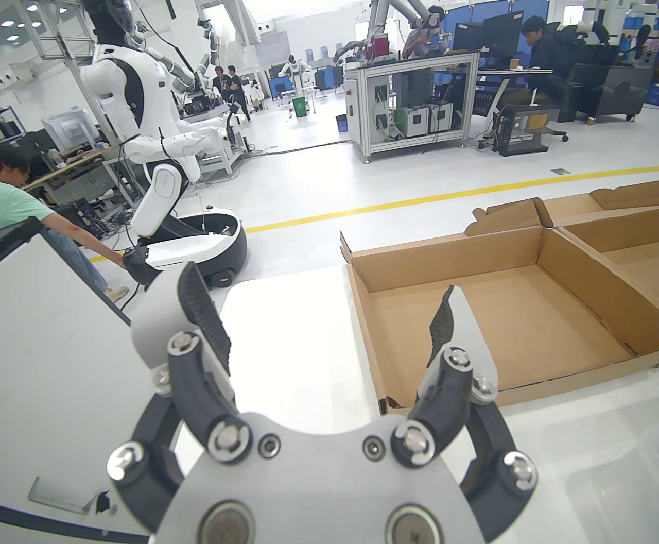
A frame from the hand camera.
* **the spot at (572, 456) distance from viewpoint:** 20.4cm
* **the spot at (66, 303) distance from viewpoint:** 39.8cm
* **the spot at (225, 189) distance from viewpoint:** 299.3cm
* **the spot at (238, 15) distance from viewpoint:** 461.4cm
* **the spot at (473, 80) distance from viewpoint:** 239.7cm
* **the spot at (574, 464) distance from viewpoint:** 19.9cm
